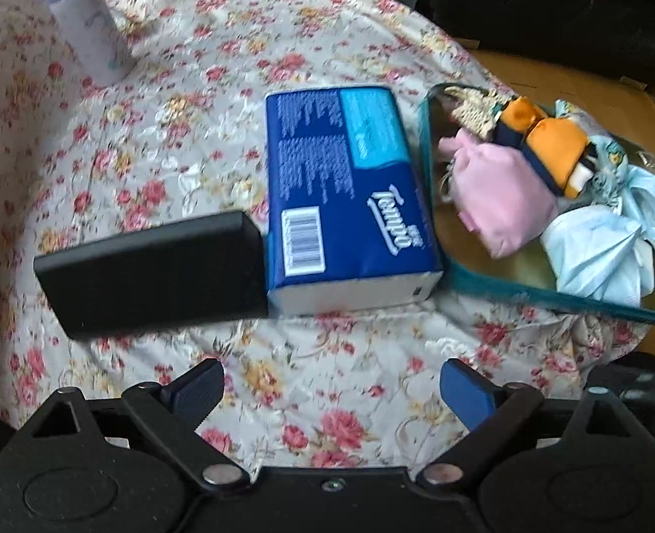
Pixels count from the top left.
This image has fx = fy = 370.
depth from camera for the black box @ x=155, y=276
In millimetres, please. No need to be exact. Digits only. 214
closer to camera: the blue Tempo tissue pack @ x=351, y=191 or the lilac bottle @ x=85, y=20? blue Tempo tissue pack
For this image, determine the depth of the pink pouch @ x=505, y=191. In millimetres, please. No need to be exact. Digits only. 234
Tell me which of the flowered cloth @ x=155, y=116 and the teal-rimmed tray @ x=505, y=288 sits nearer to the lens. teal-rimmed tray
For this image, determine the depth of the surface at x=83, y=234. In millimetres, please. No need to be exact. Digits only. 284
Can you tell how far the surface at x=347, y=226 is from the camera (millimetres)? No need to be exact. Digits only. 205
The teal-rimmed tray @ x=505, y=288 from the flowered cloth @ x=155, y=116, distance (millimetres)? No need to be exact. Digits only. 358
